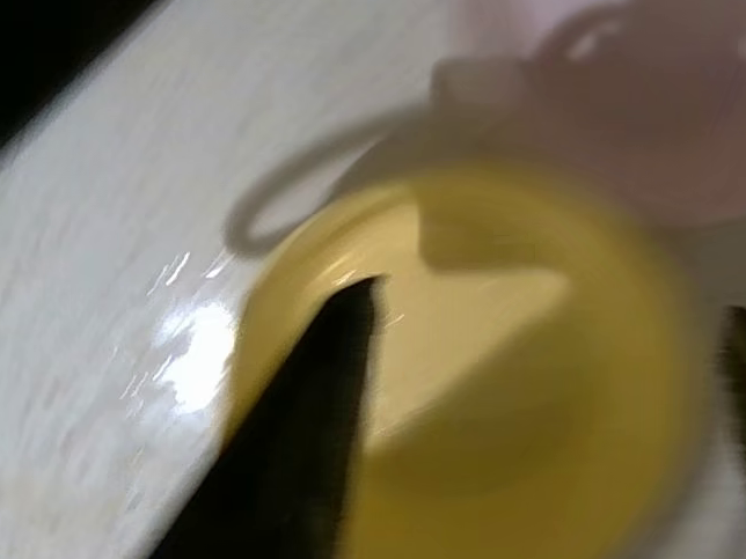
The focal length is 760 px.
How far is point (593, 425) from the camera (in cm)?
22.4
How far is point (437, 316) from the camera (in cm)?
22.7
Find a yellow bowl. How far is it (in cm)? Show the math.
Position in the image: (538, 355)
Endpoints: (346, 197), (601, 558)
Size in pixels = √((601 − 346)² + (558 − 197)²) = 442 px
Physical size ≈ 12.2 cm
Distance from the camera = focal length × physical size / size in pixels = 760 × 12.2 / 442 = 21.0 cm
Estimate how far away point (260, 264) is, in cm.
21.6
